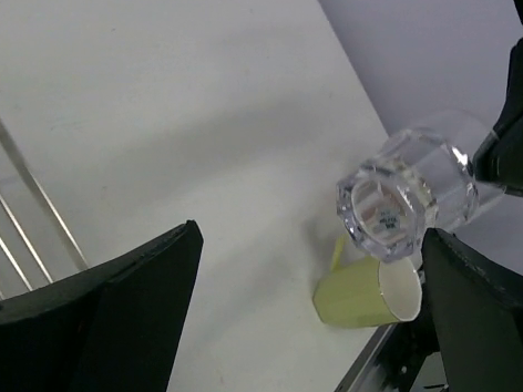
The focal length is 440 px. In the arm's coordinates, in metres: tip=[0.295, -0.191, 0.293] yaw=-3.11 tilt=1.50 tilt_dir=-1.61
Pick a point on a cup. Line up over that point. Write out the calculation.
Cup: at (369, 291)
Spot straight below the gripper: (43, 351)
Offset right in the picture ≈ 0.267 m
Offset up in the picture ≈ 0.096 m
Picture right, in the arm's axes = (cos(yaw), sin(yaw)) = (cos(-3.11), sin(-3.11)) = (-1.000, -0.032)
Picture up, in the arm's axes = (-sin(yaw), cos(yaw)) = (0.032, -1.000)
Move = offset right * picture right + offset up * picture up = 0.267 * (-1.000, -0.032) + 0.096 * (0.032, -1.000) = (-0.264, -0.105) m
Goal = tip + move = (0.295, -0.191) + (-0.264, -0.105) = (0.031, -0.296) m
Length of the move = sqrt((-0.264)^2 + (-0.105)^2) = 0.284 m
Lined up already (within 0.02 m)? 0.284 >= 0.02, so no
